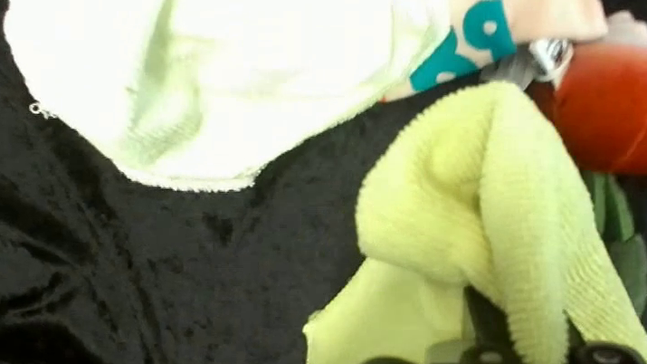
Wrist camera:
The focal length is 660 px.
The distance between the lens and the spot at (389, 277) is 18.0cm.
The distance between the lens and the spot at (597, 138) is 30.3cm.
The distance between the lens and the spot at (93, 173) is 40.2cm.
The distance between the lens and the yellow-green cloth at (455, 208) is 16.8cm.
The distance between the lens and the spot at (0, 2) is 38.4cm.
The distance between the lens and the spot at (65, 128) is 39.5cm.
